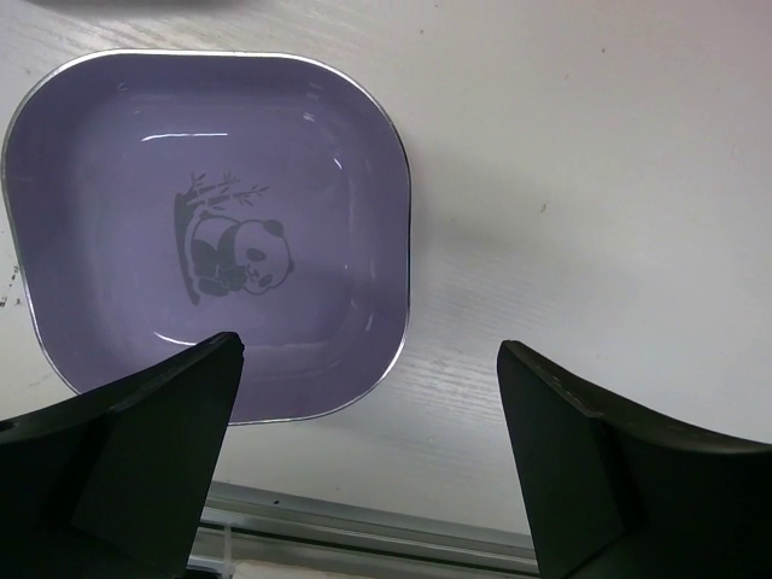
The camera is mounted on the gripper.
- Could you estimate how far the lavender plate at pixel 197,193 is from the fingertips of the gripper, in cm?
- I estimate 10.9cm.
